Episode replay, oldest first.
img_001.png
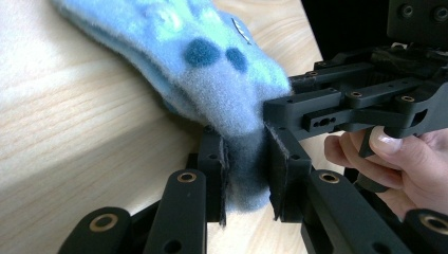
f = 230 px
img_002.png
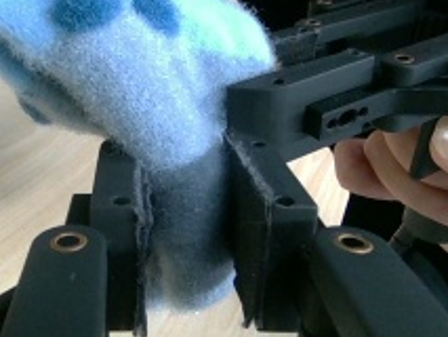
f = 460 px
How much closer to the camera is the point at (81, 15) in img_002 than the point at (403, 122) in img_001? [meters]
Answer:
0.031 m.
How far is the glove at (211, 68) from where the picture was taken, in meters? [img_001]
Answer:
0.088 m.
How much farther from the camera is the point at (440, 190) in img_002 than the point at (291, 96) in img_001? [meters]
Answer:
0.090 m.
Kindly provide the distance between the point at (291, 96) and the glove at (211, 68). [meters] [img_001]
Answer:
0.038 m.
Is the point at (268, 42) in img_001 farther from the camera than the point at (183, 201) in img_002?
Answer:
Yes.
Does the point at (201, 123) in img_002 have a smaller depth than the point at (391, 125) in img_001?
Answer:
Yes.
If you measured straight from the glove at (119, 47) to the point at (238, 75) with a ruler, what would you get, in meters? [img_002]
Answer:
0.031 m.
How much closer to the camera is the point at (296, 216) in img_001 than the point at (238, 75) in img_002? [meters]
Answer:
0.029 m.
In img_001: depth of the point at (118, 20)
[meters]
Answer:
0.093 m.
